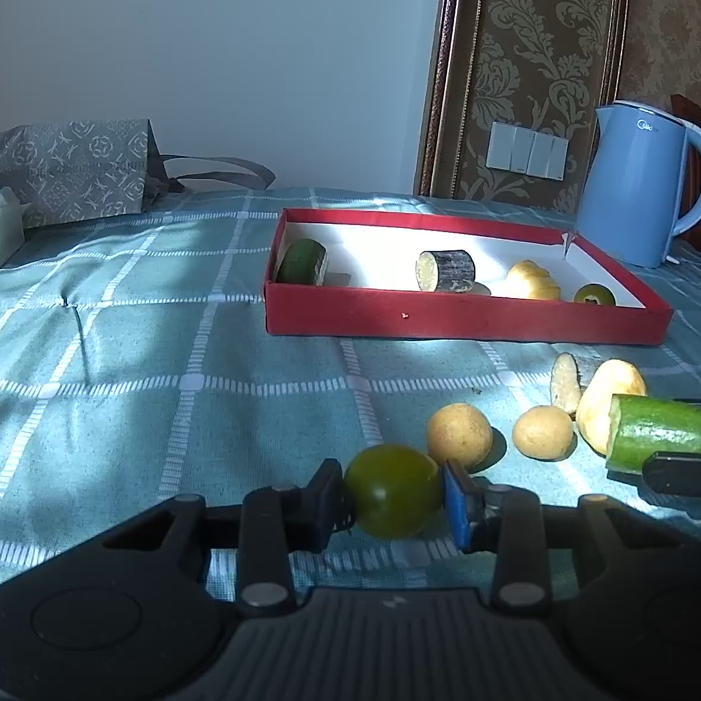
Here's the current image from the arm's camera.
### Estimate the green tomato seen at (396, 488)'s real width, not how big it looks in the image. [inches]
1.1 in.

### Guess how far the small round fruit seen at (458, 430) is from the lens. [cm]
17.7 cm.

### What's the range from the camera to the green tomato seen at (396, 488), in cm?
13.0 cm.

